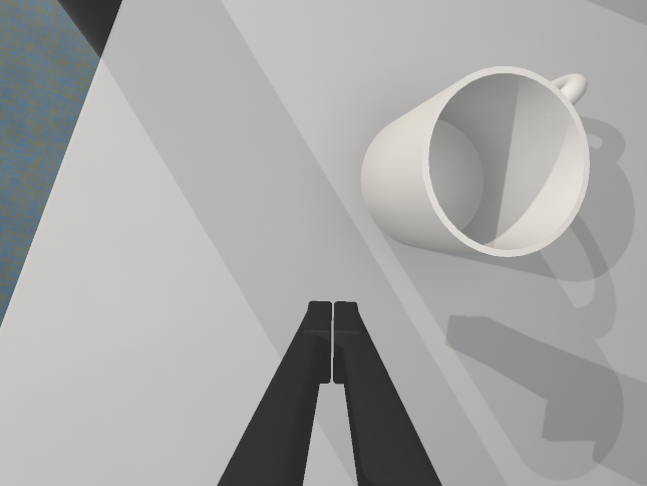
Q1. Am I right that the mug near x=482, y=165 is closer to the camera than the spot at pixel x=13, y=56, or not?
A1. Yes.

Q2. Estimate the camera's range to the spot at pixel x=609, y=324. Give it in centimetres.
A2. 30.0 centimetres.

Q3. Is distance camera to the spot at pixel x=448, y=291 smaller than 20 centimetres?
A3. No.

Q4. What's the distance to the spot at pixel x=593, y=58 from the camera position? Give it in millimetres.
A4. 290 millimetres.

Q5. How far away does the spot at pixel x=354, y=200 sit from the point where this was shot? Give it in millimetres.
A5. 257 millimetres.

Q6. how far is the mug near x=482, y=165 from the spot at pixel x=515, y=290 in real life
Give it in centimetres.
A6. 8.3 centimetres.

